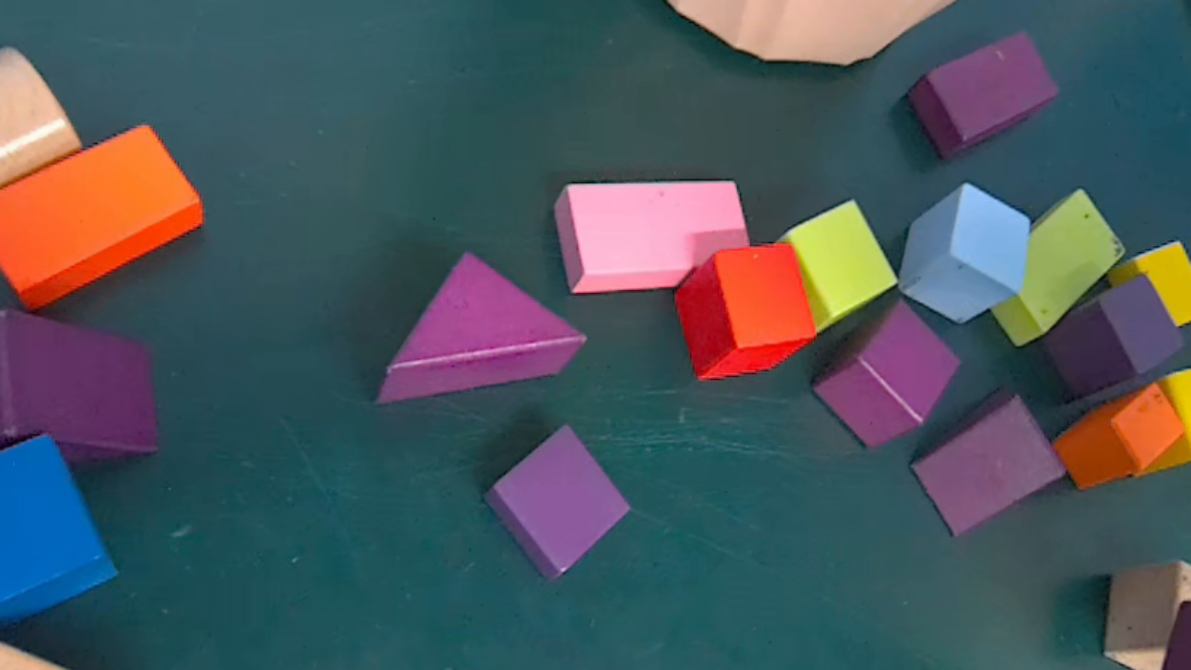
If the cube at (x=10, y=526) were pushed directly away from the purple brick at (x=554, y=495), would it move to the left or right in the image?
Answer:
left
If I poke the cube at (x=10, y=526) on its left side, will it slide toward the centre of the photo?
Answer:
yes
